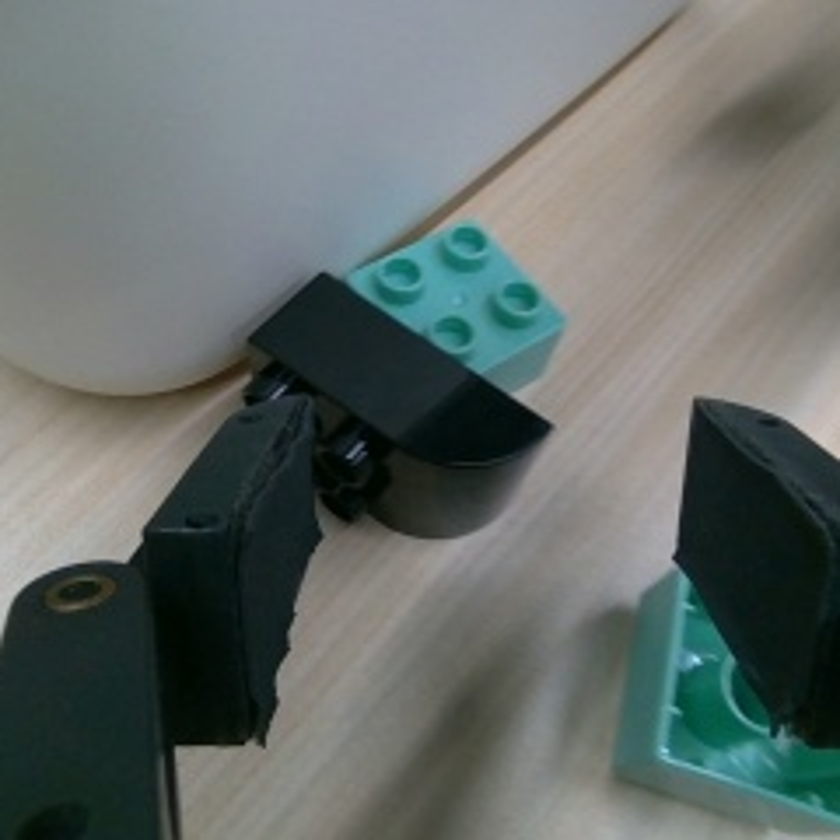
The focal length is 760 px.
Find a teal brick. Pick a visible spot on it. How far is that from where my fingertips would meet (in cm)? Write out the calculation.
Where the fingertips would meet: at (501, 470), depth ≈ 11.4 cm
Teal brick: at (446, 285), depth ≈ 14.8 cm
Forward = object depth − fingertip depth = 14.8 − 11.4 = 3.4 cm
Right of the fingertips ≈ -0.8 cm
Down from the fingertips ≈ -3.4 cm
Distance = √(forward² + right² + down²) = √(3.4² + (-0.8)² + (-3.4)²) = 4.9 cm
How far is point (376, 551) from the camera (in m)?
0.14
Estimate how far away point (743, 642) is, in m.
0.09
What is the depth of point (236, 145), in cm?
9.7
